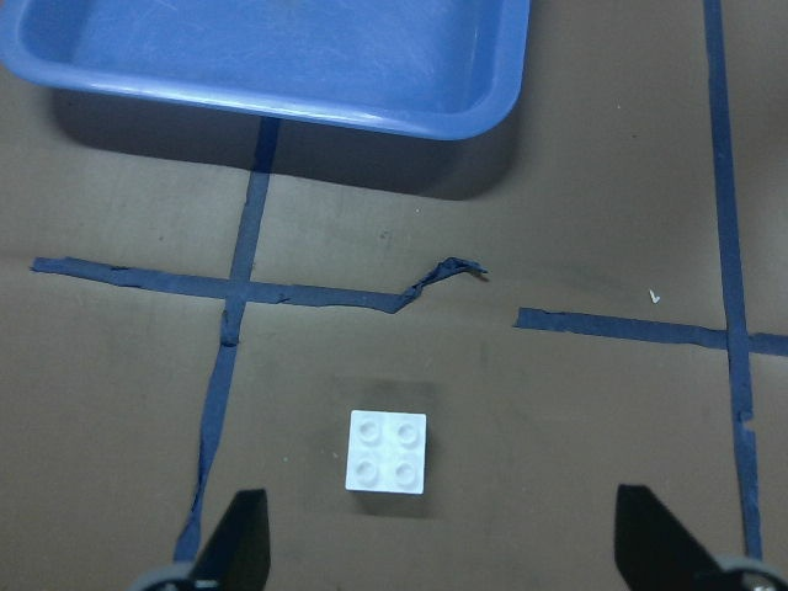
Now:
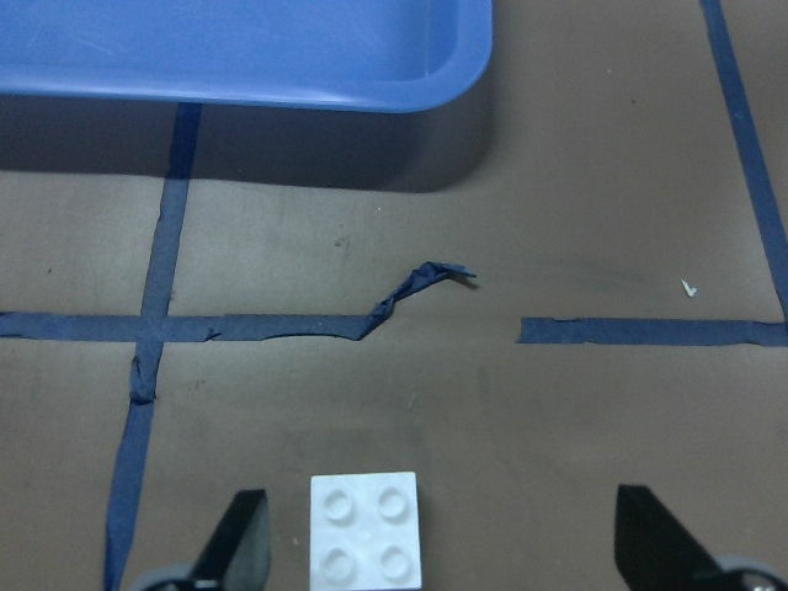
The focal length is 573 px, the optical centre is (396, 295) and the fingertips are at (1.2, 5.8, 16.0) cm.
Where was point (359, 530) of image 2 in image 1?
[383, 450]
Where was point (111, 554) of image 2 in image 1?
[203, 451]
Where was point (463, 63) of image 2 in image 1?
[496, 102]
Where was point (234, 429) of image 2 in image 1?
[296, 371]
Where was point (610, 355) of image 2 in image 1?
[584, 342]
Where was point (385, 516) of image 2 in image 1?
[402, 442]
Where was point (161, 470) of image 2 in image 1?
[241, 396]
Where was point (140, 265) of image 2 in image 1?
[230, 240]
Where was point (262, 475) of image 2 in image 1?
[315, 407]
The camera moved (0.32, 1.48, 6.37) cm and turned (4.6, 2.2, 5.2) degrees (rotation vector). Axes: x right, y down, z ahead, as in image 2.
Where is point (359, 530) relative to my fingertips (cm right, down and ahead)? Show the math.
Match in image 1: (383, 450)
Lens distortion: small
Corrected for the turn = (383, 450) rotated by (-4.6, -2.2, -5.2) degrees = (377, 502)
Disparity in y = 502 − 530 = -28 px
Pixels from centre = 502 − 295 = 207 px
Depth = (focal length × move down − pixels from centre × move ahead) ÷ disparity = (573 × 1.48 − 207 × 6.37) ÷ (-28) = (848.04 − 1318.59) ÷ (-28) = -470.55 ÷ (-28) = 16.8 cm
Right of the camera = (x − centre x) × depth ÷ focal length = (359 − 396) × 16.8 ÷ 573 = -1.1 cm
Down from the camera = (y − centre y) × depth ÷ focal length = (530 − 295) × 16.8 ÷ 573 = 6.9 cm
Offset = (right, down, depth) − fingertips = (-1.1, 6.9, 16.8) − (1.2, 5.8, 16.0) = (-2.3, 1.1, 0.8) cm
Between the fingers? maybe
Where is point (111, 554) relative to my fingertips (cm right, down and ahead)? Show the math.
Match in image 1: (203, 451)
Lens distortion: small
Corrected for the turn = (203, 451) rotated by (-4.6, -2.2, -5.2) degrees = (190, 523)
Disparity in x = 190 − 111 = 79 px
Pixels from centre = 190 − 396 = -206 px
Depth = (focal length × move right − pixels from centre × move ahead) ÷ disparity = (573 × 0.32 − (-206) × 6.37) ÷ 79 = (183.36 − (-1312.22)) ÷ 79 = 1495.58 ÷ 79 = 18.9 cm
Right of the camera = (x − centre x) × depth ÷ focal length = (111 − 396) × 18.9 ÷ 573 = -9.4 cm
Down from the camera = (y − centre y) × depth ÷ focal length = (554 − 295) × 18.9 ÷ 573 = 8.5 cm
Offset = (right, down, depth) − fingertips = (-9.4, 8.5, 18.9) − (1.2, 5.8, 16.0) = (-10.6, 2.7, 2.9) cm
Between the fingers? no
